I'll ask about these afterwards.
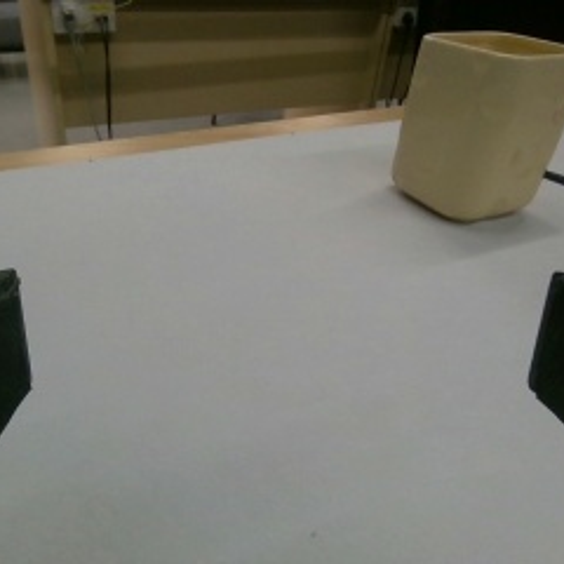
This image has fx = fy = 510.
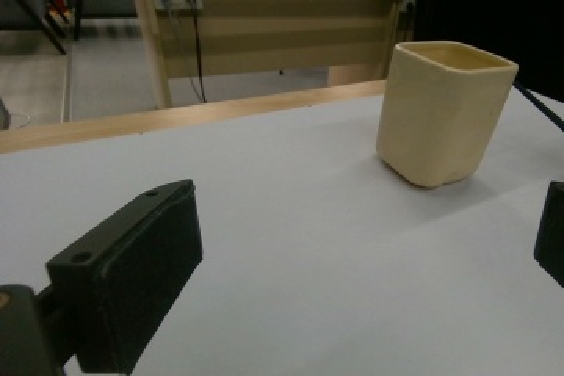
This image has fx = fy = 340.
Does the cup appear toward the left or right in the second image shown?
right
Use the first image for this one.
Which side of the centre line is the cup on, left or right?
right
